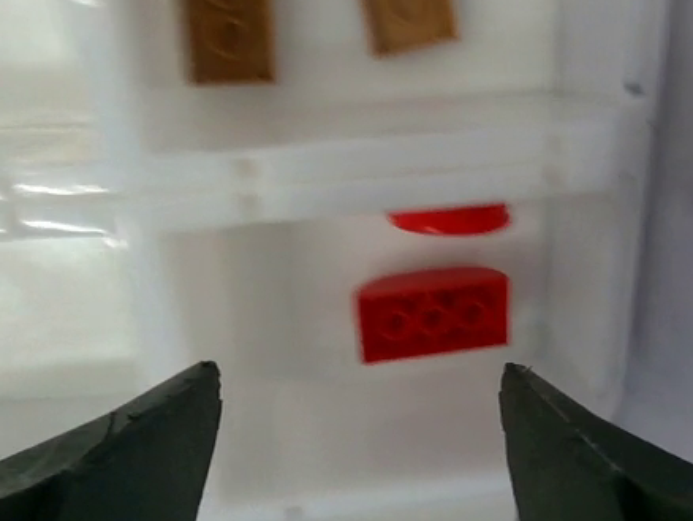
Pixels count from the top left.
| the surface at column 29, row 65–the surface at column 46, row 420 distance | 14.5 cm |
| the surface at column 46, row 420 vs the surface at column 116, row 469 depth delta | 17.6 cm |
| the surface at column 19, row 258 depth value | 26.3 cm |
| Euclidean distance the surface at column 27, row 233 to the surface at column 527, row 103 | 17.1 cm |
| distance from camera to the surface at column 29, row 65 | 23.8 cm |
